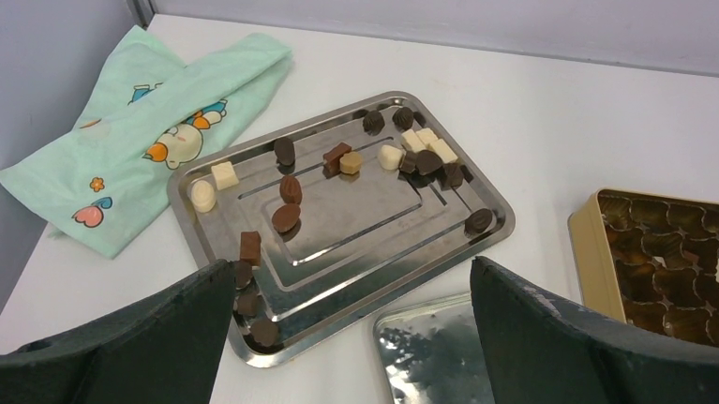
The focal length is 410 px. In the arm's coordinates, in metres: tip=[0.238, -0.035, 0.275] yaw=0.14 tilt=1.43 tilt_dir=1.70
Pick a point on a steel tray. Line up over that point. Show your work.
Steel tray: at (379, 239)
Where the gripper would land: (332, 385)
Gap right in the image: about 0.050 m
Gap up in the image: about 0.154 m
Image right, in the arm's axes = (cos(yaw), sin(yaw)) = (cos(0.14), sin(0.14)) = (0.990, 0.140)
Image up, in the arm's axes = (-sin(yaw), cos(yaw)) = (-0.140, 0.990)
Move = gap right * image right + gap up * image up = 0.050 * (0.990, 0.140) + 0.154 * (-0.140, 0.990) = (0.028, 0.159) m
Target = tip + move = (0.238, -0.035) + (0.028, 0.159) = (0.266, 0.124) m
Distance to move = sqrt(0.028^2 + 0.159^2) = 0.161 m
Already lined up (within 0.02 m)? 0.161 >= 0.02, so no
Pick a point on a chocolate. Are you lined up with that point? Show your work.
Chocolate: at (288, 213)
Where the gripper would land: (332, 385)
Gap right in the image: about -0.052 m
Gap up in the image: about 0.176 m
Image right, in the arm's axes = (cos(yaw), sin(yaw)) = (cos(0.14), sin(0.14)) = (0.990, 0.140)
Image up, in the arm's axes = (-sin(yaw), cos(yaw)) = (-0.140, 0.990)
Move = gap right * image right + gap up * image up = -0.052 * (0.990, 0.140) + 0.176 * (-0.140, 0.990) = (-0.076, 0.167) m
Target = tip + move = (0.238, -0.035) + (-0.076, 0.167) = (0.162, 0.132) m
Distance to move = sqrt((-0.076)^2 + 0.167^2) = 0.183 m
Lined up (within 0.02 m)? 0.183 >= 0.02, so no
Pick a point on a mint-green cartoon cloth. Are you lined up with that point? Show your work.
Mint-green cartoon cloth: at (89, 181)
Where the gripper would land: (332, 385)
Gap right in the image: about -0.266 m
Gap up in the image: about 0.199 m
Image right, in the arm's axes = (cos(yaw), sin(yaw)) = (cos(0.14), sin(0.14)) = (0.990, 0.140)
Image up, in the arm's axes = (-sin(yaw), cos(yaw)) = (-0.140, 0.990)
Move = gap right * image right + gap up * image up = -0.266 * (0.990, 0.140) + 0.199 * (-0.140, 0.990) = (-0.291, 0.160) m
Target = tip + move = (0.238, -0.035) + (-0.291, 0.160) = (-0.053, 0.125) m
Distance to move = sqrt((-0.291)^2 + 0.160^2) = 0.332 m
Lined up (within 0.02 m)? 0.332 >= 0.02, so no
